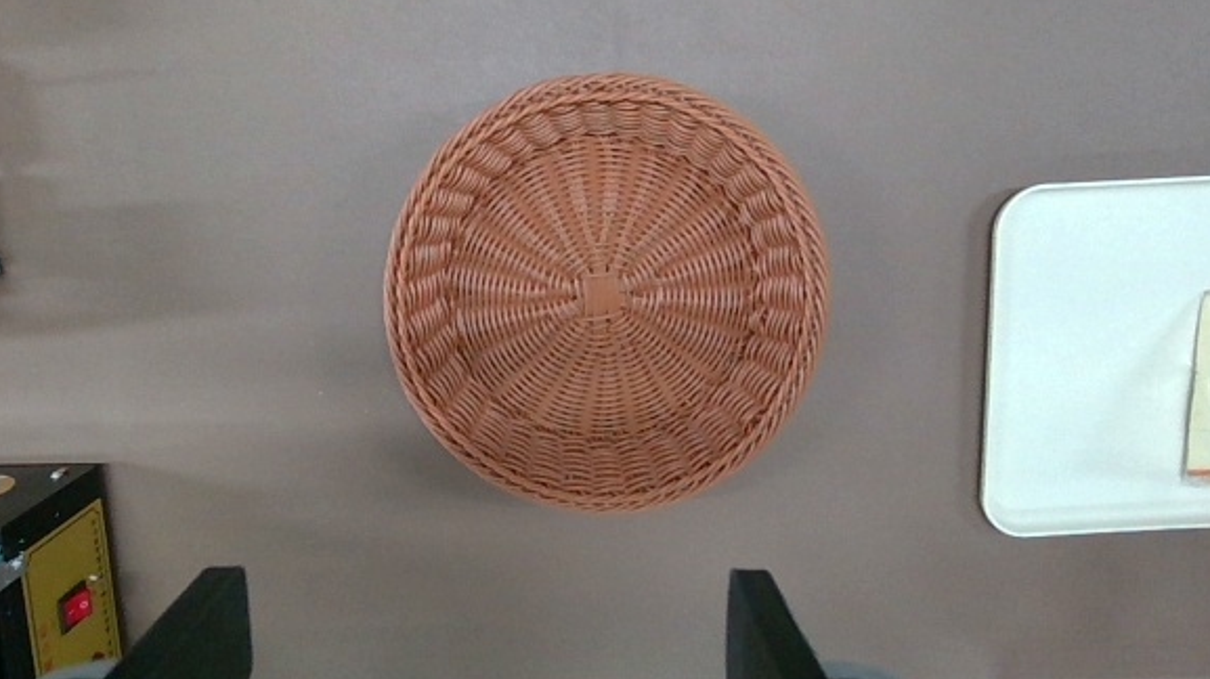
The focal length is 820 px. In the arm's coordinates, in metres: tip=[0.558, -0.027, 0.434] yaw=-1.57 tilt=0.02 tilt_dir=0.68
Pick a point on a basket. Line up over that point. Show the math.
Basket: at (607, 288)
Where the gripper would land: (543, 306)
Offset right in the image ≈ 0.046 m
Offset up in the image ≈ 0.013 m
Image right, in the arm's axes = (cos(yaw), sin(yaw)) = (cos(-1.57), sin(-1.57)) = (0.001, -1.000)
Image up, in the arm's axes = (-sin(yaw), cos(yaw)) = (1.000, 0.001)
Move = offset right × image right + offset up × image up = 0.046 × (0.001, -1.000) + 0.013 × (1.000, 0.001) = (0.013, -0.046) m
New position = tip + move = (0.558, -0.027) + (0.013, -0.046) = (0.571, -0.073) m
Length of the move = √(0.013² + (-0.046)²) = 0.048 m
Already lined up (within 0.02 m)? 0.048 ≥ 0.02, so no
